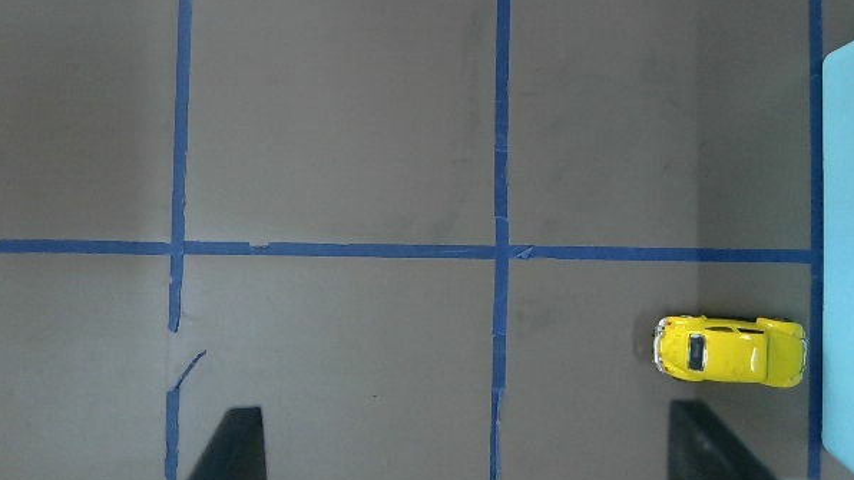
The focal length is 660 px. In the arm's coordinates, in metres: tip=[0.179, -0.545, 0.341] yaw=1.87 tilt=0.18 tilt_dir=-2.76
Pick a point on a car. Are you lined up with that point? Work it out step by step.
Car: pixel (698, 348)
Where the gripper would land: (438, 292)
Gap right in the image ≈ 0.182 m
Gap up in the image ≈ -0.040 m
Image right, in the arm's axes = (cos(yaw), sin(yaw)) = (cos(1.87), sin(1.87)) = (-0.295, 0.956)
Image up, in the arm's axes = (-sin(yaw), cos(yaw)) = (-0.956, -0.295)
Move = gap right × image right + gap up × image up = 0.182 × (-0.295, 0.956) + (-0.040) × (-0.956, -0.295) = (-0.015, 0.186) m
Target = tip + move = (0.179, -0.545) + (-0.015, 0.186) = (0.164, -0.359) m
Distance to move = √((-0.015)² + 0.186²) = 0.187 m
Lined up (within 0.02 m)? 0.187 ≥ 0.02, so no
